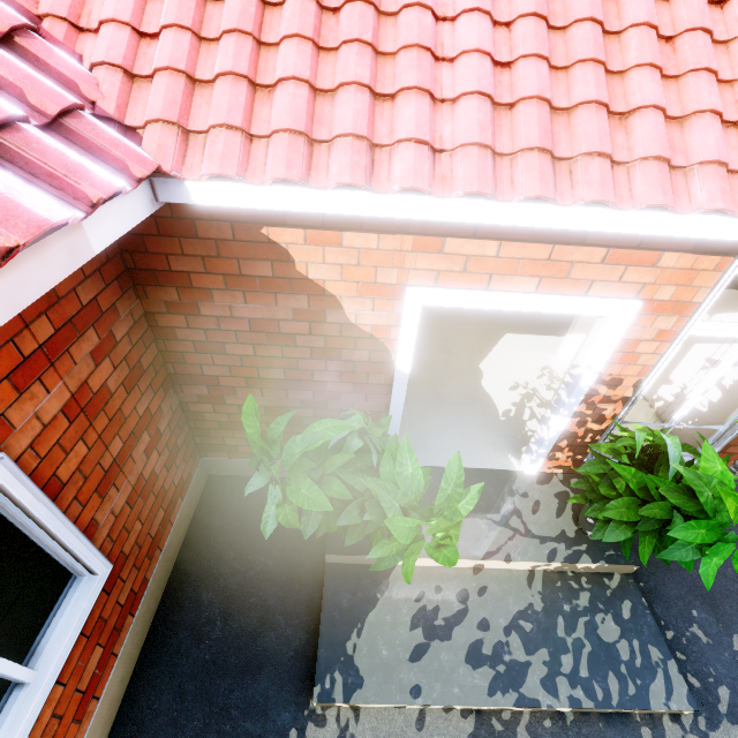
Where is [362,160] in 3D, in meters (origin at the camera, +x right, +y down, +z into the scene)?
(-0.03, -1.10, 1.96)

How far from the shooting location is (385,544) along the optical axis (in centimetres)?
213

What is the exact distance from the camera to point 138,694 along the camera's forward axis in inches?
113

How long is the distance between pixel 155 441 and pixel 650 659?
4568 millimetres

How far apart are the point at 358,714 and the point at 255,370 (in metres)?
2.83

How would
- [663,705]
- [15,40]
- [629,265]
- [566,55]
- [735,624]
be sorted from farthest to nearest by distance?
[735,624]
[663,705]
[629,265]
[566,55]
[15,40]

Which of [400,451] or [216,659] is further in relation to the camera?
[216,659]

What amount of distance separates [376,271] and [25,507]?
2391 millimetres

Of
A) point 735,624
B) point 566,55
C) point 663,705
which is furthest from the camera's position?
point 735,624

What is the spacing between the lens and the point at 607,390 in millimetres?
3367

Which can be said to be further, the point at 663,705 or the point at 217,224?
the point at 663,705

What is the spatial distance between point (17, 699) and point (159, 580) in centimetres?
137

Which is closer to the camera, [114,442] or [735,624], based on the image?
[114,442]

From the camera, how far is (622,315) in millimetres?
2799

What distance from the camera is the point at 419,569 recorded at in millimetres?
3537

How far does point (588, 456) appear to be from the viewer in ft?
13.1

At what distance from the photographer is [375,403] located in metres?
3.50

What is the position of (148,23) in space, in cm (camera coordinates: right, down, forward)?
(-124, -195, 208)

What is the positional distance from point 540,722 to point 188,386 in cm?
399

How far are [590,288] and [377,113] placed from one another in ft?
6.22

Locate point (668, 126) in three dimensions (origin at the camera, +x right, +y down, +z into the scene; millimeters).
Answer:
(1730, -1403, 2133)

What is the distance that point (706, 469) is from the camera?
241 cm

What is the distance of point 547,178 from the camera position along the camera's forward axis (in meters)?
1.98
